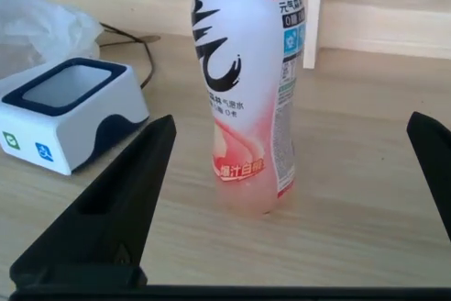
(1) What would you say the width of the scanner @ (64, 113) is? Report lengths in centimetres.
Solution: I'd say 14.5 cm.
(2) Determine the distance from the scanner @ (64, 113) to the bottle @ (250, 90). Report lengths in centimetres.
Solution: Roughly 19.0 cm in a straight line.
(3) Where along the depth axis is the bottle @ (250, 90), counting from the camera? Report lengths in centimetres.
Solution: The bottle @ (250, 90) sits about 16.7 cm away.
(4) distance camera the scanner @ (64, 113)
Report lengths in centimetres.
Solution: Roughly 25.7 cm from the viewpoint.
